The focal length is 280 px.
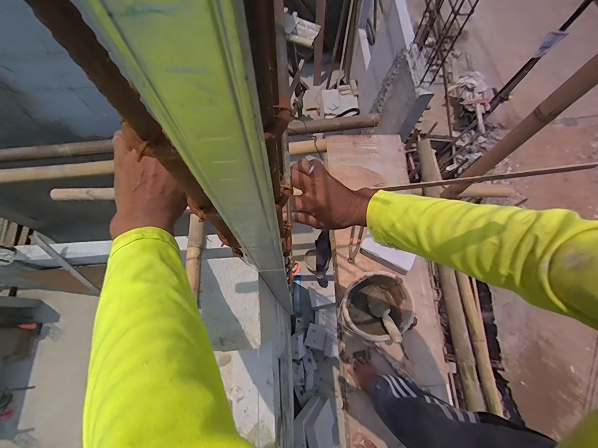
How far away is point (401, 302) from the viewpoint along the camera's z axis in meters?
1.060

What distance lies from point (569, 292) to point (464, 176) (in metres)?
0.983

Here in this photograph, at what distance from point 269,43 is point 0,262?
1.994 metres

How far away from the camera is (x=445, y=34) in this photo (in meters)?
1.499

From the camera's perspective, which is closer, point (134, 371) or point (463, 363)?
point (134, 371)

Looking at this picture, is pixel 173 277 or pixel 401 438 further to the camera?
pixel 401 438

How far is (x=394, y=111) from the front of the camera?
2.182 m

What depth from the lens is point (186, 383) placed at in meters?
0.168

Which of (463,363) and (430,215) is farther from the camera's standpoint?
(463,363)

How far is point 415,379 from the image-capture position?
1.065m

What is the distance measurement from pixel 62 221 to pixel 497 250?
75.90 inches

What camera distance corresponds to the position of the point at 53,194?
1450 mm

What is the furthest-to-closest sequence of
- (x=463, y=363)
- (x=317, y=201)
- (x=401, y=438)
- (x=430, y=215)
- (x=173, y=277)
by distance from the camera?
(x=463, y=363), (x=401, y=438), (x=317, y=201), (x=430, y=215), (x=173, y=277)

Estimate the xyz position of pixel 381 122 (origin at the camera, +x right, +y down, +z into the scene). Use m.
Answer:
(0.721, -0.885, 2.423)

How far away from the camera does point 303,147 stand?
1.460 m

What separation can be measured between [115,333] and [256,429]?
1.345 ft

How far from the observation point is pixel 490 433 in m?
0.493

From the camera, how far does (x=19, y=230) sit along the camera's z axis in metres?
1.405

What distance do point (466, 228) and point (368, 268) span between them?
0.895 meters

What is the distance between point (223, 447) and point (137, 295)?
0.122m

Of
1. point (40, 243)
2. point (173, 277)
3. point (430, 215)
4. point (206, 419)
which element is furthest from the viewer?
point (40, 243)

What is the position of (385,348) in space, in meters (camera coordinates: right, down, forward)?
(0.343, 0.490, 1.095)

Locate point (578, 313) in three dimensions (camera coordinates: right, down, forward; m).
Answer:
(0.257, 0.082, 0.256)
